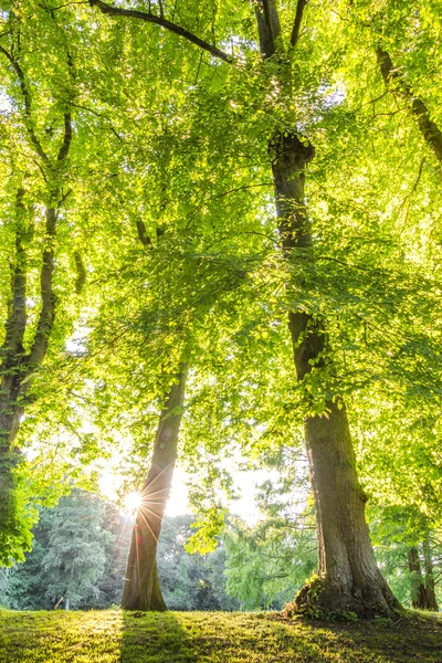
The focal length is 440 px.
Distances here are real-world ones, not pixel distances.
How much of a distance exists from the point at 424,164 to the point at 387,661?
9773 mm

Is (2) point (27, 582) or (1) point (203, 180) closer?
(1) point (203, 180)

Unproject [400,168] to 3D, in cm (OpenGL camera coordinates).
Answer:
(412, 374, -1018)

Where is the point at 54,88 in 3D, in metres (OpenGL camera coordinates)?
(-3.04, 4.44, -8.12)

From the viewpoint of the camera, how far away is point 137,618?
693 centimetres

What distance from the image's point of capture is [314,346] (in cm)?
722

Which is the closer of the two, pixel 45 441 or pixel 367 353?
pixel 367 353

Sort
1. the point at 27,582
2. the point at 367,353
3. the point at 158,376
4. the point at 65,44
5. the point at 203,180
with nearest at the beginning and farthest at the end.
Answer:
the point at 367,353 < the point at 158,376 < the point at 203,180 < the point at 65,44 < the point at 27,582

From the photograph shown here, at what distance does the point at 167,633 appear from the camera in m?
5.52

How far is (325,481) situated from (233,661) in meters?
2.96

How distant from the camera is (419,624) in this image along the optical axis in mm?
6023

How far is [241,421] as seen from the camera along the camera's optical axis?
23.5 feet

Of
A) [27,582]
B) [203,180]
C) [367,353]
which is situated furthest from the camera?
[27,582]

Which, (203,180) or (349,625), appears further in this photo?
(203,180)

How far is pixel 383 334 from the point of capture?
543 centimetres

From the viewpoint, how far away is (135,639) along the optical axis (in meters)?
5.29

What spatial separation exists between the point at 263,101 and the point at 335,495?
5.96 meters

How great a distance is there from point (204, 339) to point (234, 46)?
7.74 metres

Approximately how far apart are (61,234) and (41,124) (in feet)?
9.40

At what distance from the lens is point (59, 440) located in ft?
35.7

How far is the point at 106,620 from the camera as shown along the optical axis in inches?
263

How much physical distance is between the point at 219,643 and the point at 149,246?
530cm

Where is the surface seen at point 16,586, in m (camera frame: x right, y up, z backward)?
(-14.58, -18.12, -31.59)
